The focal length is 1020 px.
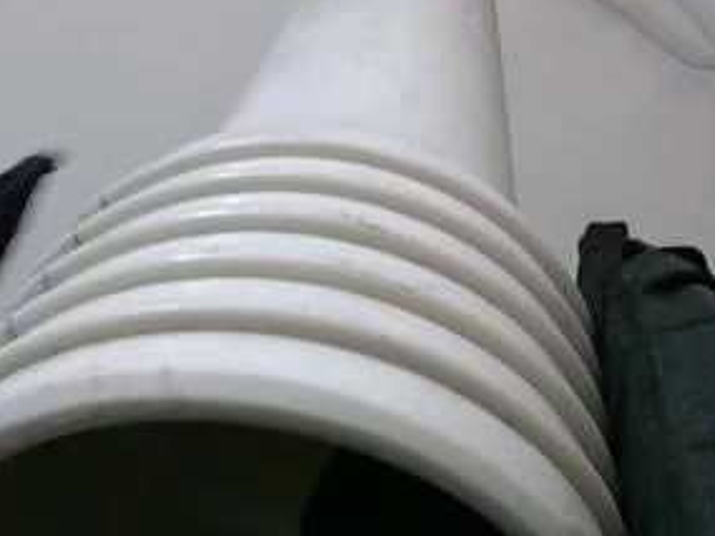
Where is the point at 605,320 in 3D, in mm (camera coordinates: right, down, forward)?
(20, 4, 81)

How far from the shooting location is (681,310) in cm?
7.6

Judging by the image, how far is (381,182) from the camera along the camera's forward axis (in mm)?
72

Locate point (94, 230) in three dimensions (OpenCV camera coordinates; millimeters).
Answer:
(-19, -3, 76)

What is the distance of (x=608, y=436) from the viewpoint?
0.073 meters

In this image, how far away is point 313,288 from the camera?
6.4cm

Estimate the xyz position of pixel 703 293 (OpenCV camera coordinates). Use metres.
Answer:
(0.028, 0.002, 0.080)

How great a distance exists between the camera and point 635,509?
0.219ft

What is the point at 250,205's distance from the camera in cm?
6.9

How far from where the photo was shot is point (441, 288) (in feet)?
0.215

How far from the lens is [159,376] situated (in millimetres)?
59

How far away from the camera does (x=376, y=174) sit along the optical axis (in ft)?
0.238

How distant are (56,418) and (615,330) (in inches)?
1.59
